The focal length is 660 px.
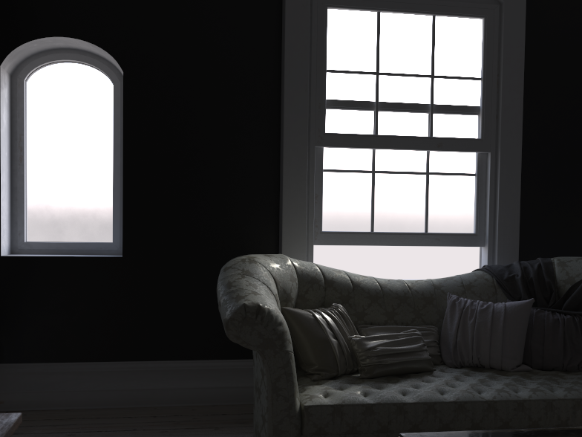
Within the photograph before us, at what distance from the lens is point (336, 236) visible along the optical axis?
16.1ft

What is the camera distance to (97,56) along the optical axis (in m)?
4.97

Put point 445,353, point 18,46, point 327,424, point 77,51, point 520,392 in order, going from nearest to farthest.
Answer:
1. point 327,424
2. point 520,392
3. point 445,353
4. point 18,46
5. point 77,51

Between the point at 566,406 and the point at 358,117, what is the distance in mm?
2462

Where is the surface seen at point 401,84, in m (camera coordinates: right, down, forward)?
(0.82, -0.99, 4.98)

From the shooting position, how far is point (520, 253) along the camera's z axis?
17.1 ft

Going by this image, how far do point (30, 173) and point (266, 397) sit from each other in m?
2.77

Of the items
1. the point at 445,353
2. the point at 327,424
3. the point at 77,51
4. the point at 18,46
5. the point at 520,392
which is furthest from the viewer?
the point at 77,51

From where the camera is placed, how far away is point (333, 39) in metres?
4.89

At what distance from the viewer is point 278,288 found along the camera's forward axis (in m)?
3.88

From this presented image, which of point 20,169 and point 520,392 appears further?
point 20,169

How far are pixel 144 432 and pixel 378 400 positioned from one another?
1.63 m

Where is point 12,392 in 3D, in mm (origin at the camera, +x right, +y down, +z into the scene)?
(-1945, 1211, 4506)

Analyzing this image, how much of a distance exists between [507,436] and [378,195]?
2828 mm

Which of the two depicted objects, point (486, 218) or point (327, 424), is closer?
point (327, 424)

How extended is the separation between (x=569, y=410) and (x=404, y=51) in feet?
9.15

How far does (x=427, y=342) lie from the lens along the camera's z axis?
162 inches

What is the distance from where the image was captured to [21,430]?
406cm

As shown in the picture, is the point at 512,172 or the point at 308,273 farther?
the point at 512,172

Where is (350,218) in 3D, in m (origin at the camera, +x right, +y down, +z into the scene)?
(0.45, 0.00, 4.96)

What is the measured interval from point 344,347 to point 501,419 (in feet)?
3.06

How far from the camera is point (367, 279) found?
174 inches

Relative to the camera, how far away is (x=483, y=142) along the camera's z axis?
5.06 metres
